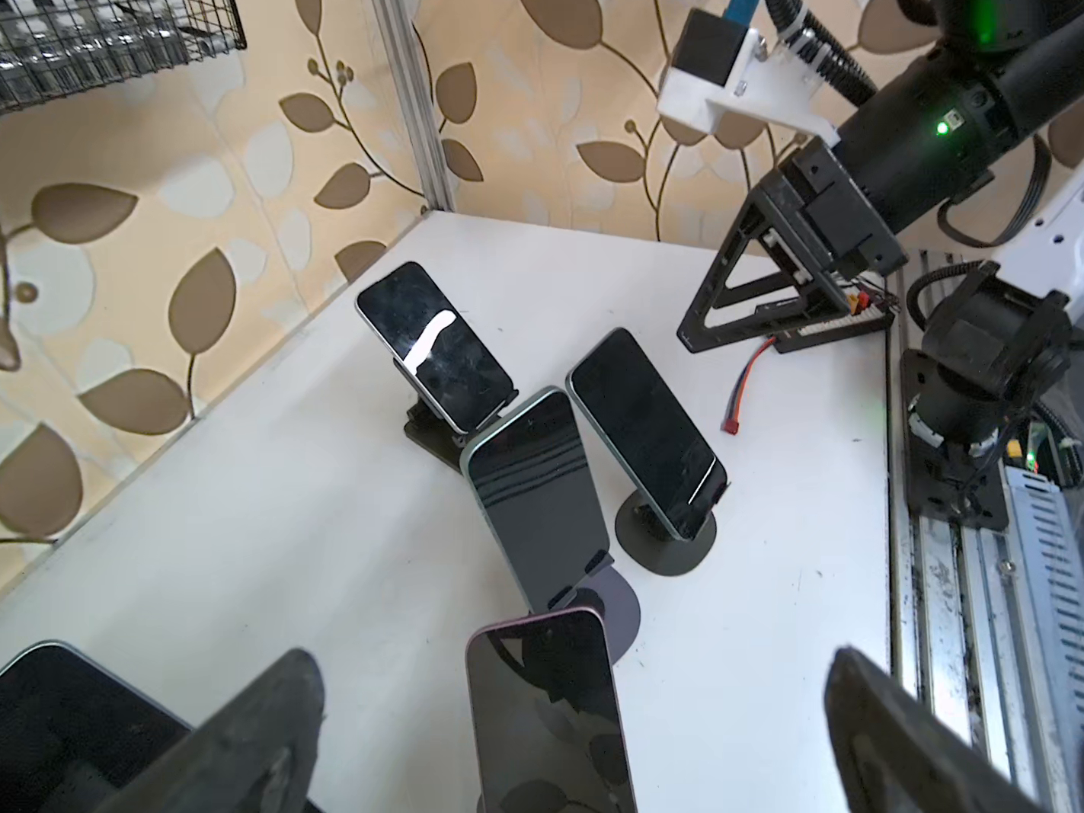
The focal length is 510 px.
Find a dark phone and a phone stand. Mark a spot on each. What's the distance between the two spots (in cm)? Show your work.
Dark phone: at (630, 404), depth: about 36.6 cm
Phone stand: at (665, 554), depth: about 42.1 cm
Gap in the image plane: about 12.2 cm
Depth gap = 42.1 - 36.6 = 5.5 cm
Straight-line distance = sqrt(gap in the image plane^2 + depth gap^2) = sqrt(12.2^2 + 5.5^2) = 13.4 cm
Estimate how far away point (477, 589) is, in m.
0.41
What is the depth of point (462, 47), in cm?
75.6
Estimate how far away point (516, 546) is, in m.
0.31
